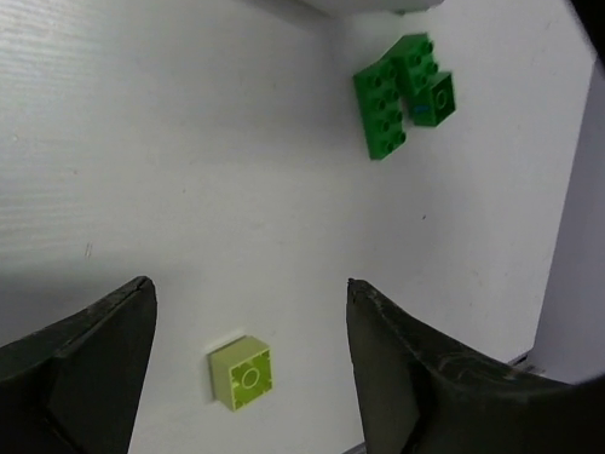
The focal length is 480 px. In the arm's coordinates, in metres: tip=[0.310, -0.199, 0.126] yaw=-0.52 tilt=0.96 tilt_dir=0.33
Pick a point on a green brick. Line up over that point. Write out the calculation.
Green brick: pixel (242, 379)
Where the gripper would land: (99, 233)
Gap right in the image ~ 0.072 m
Gap up in the image ~ -0.097 m
Image right, in the arm's axes = (cos(yaw), sin(yaw)) = (cos(-0.52), sin(-0.52)) = (0.868, -0.497)
Image up, in the arm's axes = (-sin(yaw), cos(yaw)) = (0.497, 0.868)
Move = gap right * image right + gap up * image up = 0.072 * (0.868, -0.497) + (-0.097) * (0.497, 0.868) = (0.014, -0.120) m
Goal = tip + move = (0.310, -0.199) + (0.014, -0.120) = (0.324, -0.319) m
Distance to move = sqrt(0.014**2 + (-0.120)**2) = 0.121 m
Lined up to begin with (within 0.02 m)? 0.121 >= 0.02, so no
